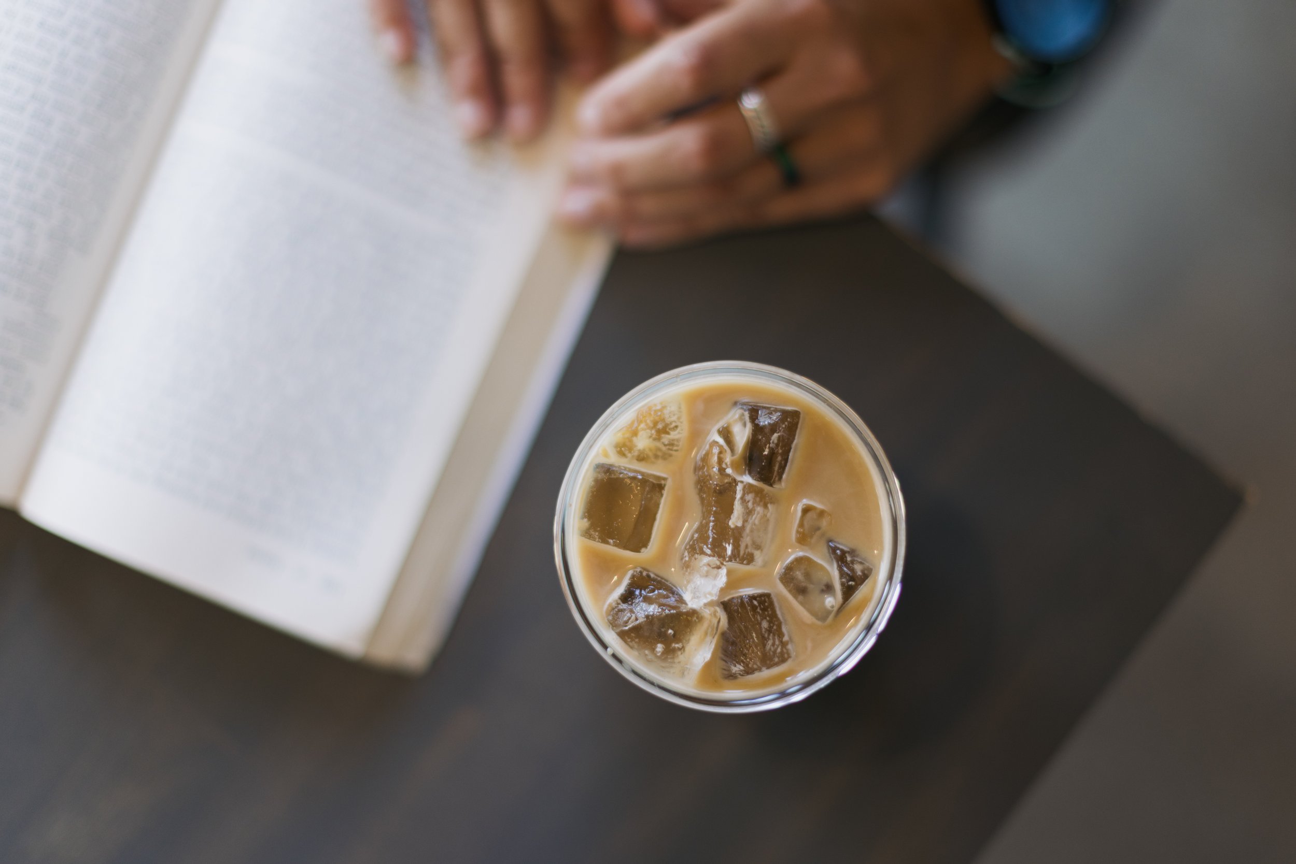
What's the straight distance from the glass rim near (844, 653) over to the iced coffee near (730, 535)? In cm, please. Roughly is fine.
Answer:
4
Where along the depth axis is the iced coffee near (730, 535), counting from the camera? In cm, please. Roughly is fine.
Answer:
26
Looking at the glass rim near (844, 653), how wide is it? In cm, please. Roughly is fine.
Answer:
8
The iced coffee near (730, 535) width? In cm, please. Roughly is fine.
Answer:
8
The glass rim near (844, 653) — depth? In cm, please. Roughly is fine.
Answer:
27
